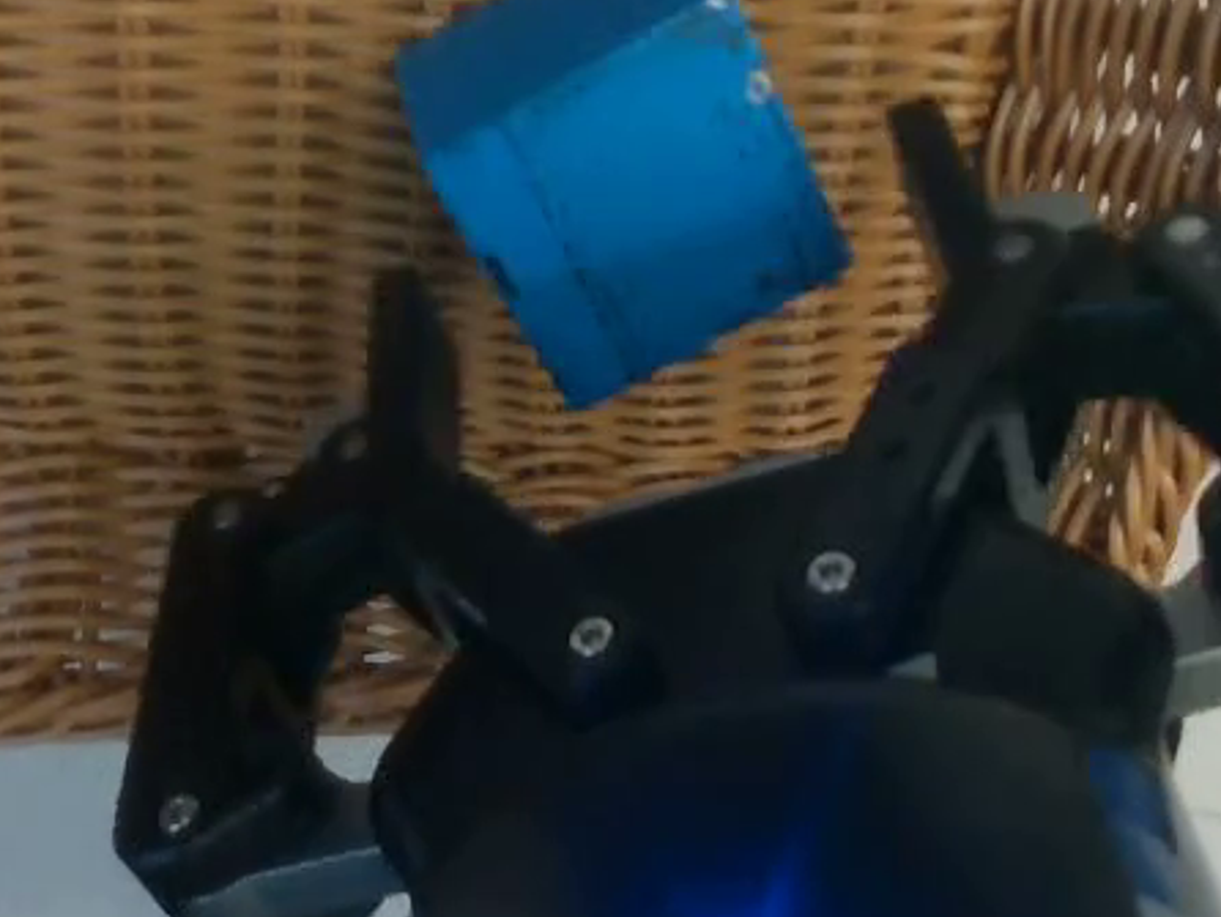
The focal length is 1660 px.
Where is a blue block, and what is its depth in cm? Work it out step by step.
Position in the image: (606, 138)
Edges: (469, 243), (765, 77)
Span in pixels = √((765 − 469)² + (243 − 77)²) = 339 px
True span ≈ 4.8 cm
Distance = focal length × true span ÷ span in pixels = 1660 × 4.8 ÷ 339 = 23.5 cm
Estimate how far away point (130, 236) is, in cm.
30.0
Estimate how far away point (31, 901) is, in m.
0.414
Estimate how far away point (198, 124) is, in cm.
28.8
